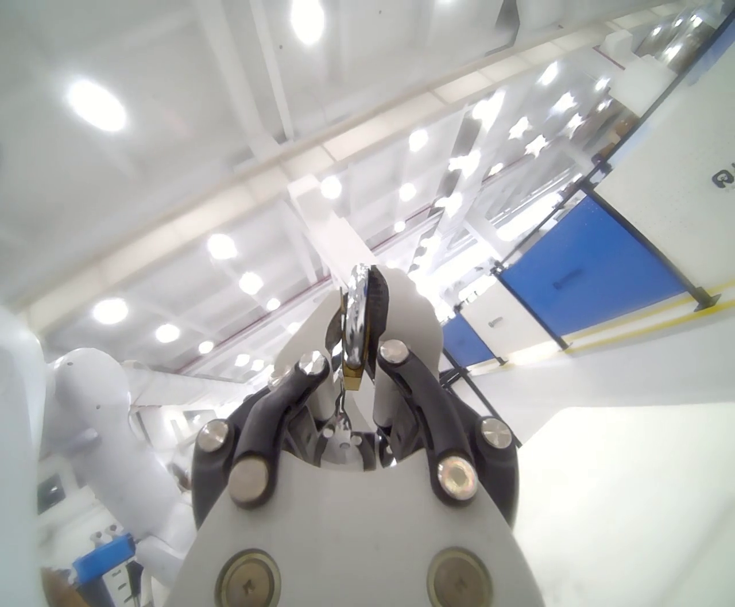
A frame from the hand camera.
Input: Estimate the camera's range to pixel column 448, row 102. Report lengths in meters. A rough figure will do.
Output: 3.04 m.
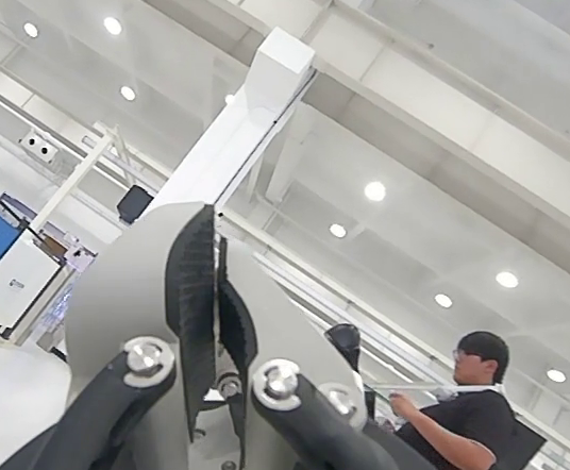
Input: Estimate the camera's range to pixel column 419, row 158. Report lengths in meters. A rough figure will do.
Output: 4.51 m.
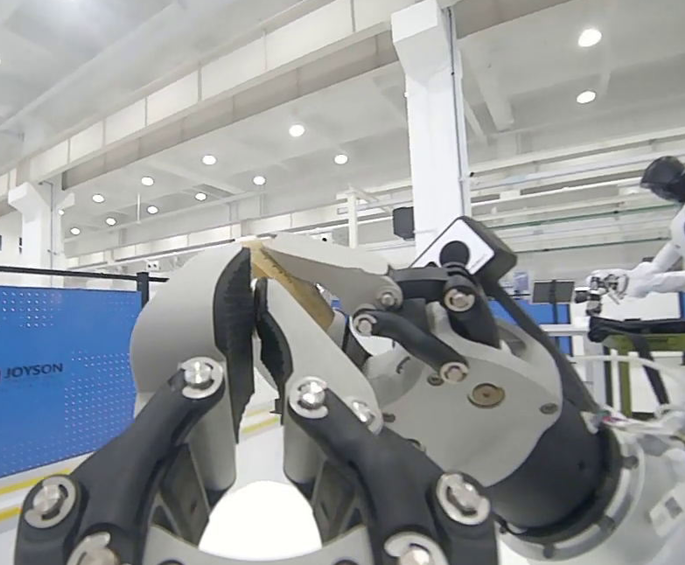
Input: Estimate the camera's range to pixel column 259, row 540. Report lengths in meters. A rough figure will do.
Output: 0.49 m.
